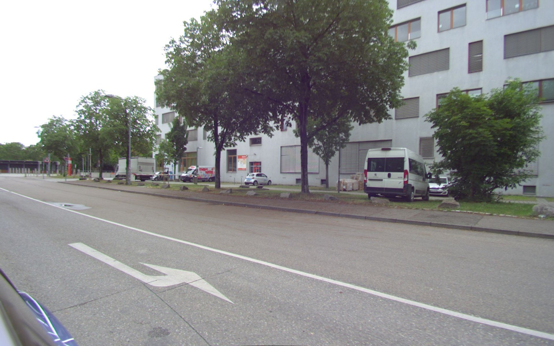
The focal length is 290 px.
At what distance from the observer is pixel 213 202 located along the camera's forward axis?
1529 cm

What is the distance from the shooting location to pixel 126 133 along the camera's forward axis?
106 ft

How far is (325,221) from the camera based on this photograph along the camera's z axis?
31.8ft

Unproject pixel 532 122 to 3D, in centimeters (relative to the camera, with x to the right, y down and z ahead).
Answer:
(1097, -204, 1215)

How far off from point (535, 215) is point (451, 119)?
20.2 feet

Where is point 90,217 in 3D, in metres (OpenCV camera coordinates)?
(-6.61, 1.61, 10.45)

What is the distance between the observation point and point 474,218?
358 inches

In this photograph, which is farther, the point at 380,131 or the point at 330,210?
the point at 380,131

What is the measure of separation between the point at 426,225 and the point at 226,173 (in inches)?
1483

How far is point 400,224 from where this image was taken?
352 inches

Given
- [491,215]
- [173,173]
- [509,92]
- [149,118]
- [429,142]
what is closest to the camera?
[491,215]

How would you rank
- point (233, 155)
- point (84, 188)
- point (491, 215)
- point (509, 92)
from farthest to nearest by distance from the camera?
1. point (233, 155)
2. point (84, 188)
3. point (509, 92)
4. point (491, 215)

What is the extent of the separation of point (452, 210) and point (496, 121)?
15.1ft

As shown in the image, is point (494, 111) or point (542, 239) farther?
point (494, 111)

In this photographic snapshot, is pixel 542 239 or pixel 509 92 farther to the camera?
pixel 509 92

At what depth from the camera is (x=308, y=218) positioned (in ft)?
33.2

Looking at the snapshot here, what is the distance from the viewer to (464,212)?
10.1 metres

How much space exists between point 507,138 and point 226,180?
3663 cm

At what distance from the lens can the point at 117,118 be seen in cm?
3085

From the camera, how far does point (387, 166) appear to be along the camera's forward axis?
13.4 meters

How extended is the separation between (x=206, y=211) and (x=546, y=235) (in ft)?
35.7

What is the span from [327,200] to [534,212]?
743 centimetres

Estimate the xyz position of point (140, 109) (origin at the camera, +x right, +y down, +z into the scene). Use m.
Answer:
(-14.74, -6.76, 32.08)
